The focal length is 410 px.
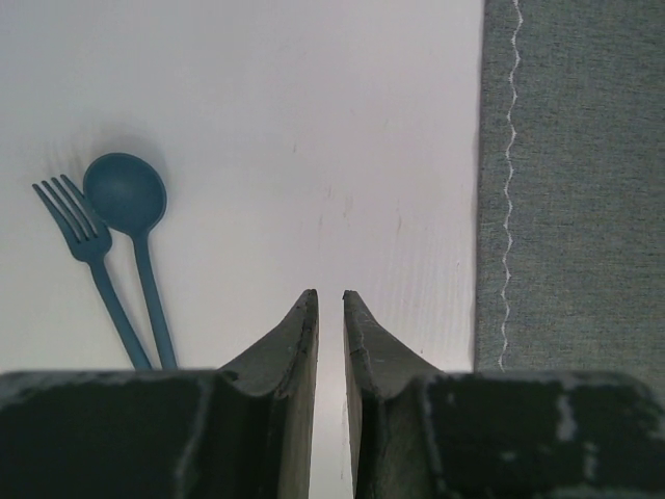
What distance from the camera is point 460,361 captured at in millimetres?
265

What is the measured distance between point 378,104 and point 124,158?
147mm

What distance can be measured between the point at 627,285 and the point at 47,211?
1.214 feet

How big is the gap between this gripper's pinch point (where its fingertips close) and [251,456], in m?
0.099

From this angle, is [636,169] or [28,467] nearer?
[28,467]

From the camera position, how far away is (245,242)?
241 millimetres

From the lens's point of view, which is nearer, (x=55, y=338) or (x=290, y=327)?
(x=290, y=327)

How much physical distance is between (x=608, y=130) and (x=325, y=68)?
189 millimetres

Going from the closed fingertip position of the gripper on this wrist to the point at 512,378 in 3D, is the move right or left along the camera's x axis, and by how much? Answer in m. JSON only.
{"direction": "right", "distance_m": 0.017}

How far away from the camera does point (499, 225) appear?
0.851 ft

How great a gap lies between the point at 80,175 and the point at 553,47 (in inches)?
11.66

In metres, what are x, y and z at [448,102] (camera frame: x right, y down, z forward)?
(0.070, -0.091, 0.249)

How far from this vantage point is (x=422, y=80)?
0.805 feet

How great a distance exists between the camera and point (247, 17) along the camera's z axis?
9.04 inches

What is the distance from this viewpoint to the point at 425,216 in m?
0.254

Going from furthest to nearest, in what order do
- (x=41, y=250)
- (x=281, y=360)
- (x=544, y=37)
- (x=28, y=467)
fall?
(x=544, y=37)
(x=41, y=250)
(x=281, y=360)
(x=28, y=467)

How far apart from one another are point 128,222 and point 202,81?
0.090 metres

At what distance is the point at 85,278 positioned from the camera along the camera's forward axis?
232 mm

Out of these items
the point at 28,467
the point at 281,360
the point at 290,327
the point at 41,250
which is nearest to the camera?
the point at 28,467

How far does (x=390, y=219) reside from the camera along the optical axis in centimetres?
25.1

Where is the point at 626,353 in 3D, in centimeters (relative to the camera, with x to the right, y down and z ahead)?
(20.4, 7.3, 28.0)

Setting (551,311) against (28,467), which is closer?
(28,467)

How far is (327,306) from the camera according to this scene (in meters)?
0.251

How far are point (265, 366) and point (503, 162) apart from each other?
0.227 metres

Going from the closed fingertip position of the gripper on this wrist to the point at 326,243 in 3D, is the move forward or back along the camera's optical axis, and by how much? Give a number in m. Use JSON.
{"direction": "forward", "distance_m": 0.098}

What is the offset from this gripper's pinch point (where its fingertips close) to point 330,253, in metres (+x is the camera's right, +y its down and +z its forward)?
(-0.001, -0.017, 0.099)

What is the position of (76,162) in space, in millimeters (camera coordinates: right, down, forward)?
(-146, -49, 225)
